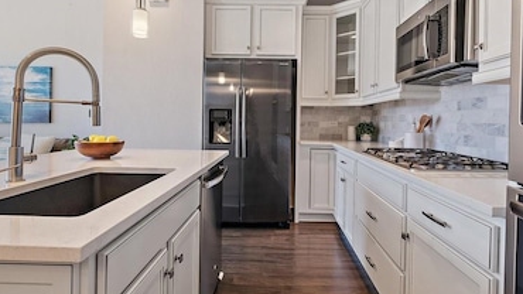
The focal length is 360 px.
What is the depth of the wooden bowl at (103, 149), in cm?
178.5
